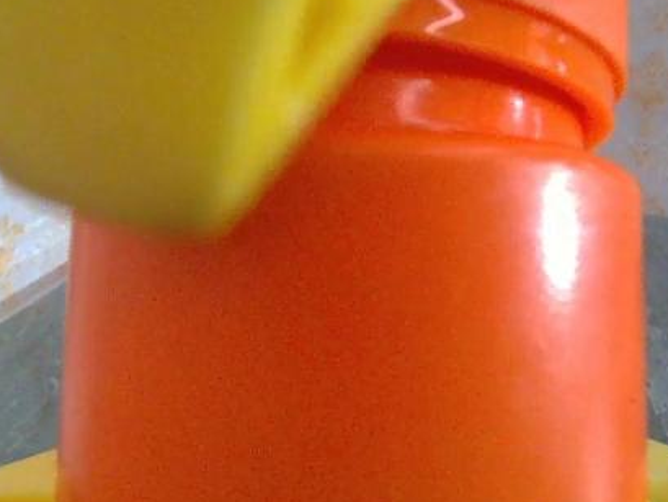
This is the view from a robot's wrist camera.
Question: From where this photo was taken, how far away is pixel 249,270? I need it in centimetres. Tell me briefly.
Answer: 4.9 centimeters, roughly.

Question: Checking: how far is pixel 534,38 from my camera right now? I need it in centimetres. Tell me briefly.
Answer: 5.2 centimeters, roughly.

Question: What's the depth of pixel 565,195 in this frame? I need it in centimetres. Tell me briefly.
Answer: Looks like 5.1 centimeters.

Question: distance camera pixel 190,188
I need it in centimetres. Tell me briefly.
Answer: Somewhere near 3.6 centimeters.

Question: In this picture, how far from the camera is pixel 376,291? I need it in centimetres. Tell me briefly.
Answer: Somewhere near 4.8 centimeters.

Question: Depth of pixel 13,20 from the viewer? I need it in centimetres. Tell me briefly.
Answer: Roughly 3.3 centimeters from the viewpoint.

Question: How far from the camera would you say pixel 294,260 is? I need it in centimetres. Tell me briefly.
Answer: 4.8 centimeters, roughly.

